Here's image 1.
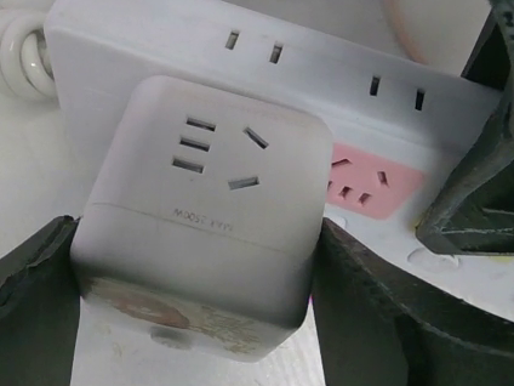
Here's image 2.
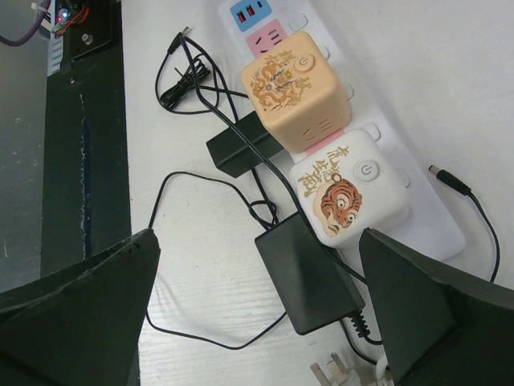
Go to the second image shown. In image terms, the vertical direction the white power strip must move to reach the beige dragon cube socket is down.
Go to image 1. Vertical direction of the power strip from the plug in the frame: up
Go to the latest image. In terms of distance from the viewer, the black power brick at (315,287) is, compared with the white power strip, closer.
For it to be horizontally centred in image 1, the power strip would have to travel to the right.
